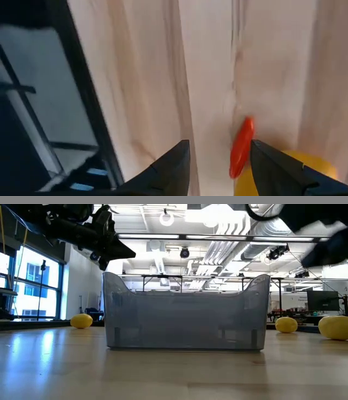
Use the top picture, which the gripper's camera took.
1. Test item: indicate whether the black frame rail at x=88, y=101 is located left or right of the gripper.
Left, I think.
2. Please estimate how far the black frame rail at x=88, y=101 lies ahead of the gripper tips along its pointing axis. Roughly is fine.
About 10 cm.
